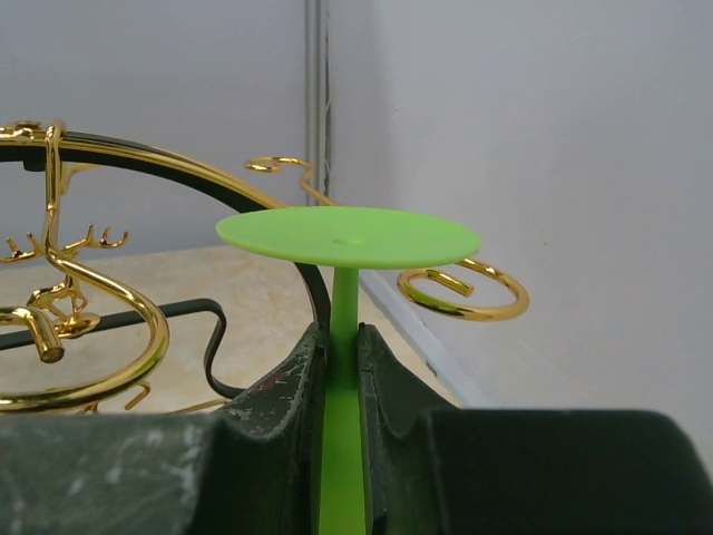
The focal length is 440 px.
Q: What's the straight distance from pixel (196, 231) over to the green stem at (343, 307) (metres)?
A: About 0.769 m.
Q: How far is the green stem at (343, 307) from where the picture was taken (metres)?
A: It's 0.124 m away.
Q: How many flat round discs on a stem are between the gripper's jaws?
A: There is one disc on a stem.
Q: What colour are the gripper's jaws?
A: black or dark grey
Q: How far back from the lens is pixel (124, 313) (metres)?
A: Close to 0.219 m.
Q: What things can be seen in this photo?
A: gripper jaws, a disc on a stem, a curled metal rack, walls, floor
